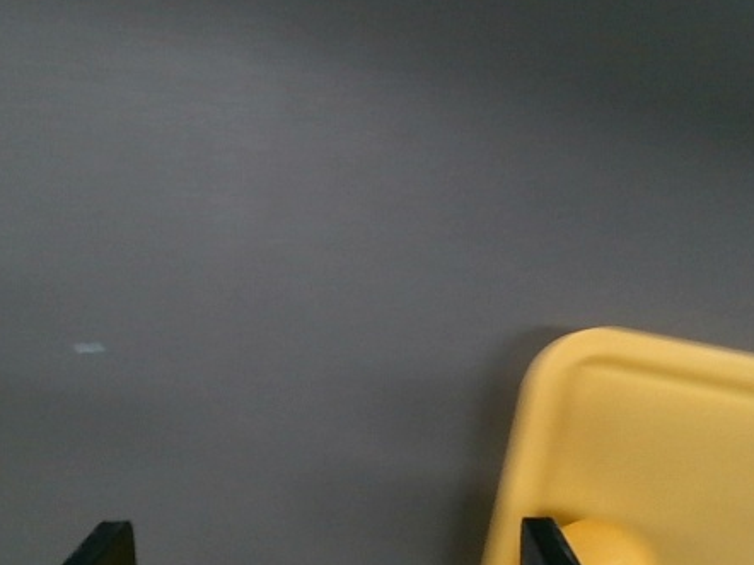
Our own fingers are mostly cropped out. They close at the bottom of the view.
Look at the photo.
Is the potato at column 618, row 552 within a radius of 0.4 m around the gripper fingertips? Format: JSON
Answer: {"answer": true}
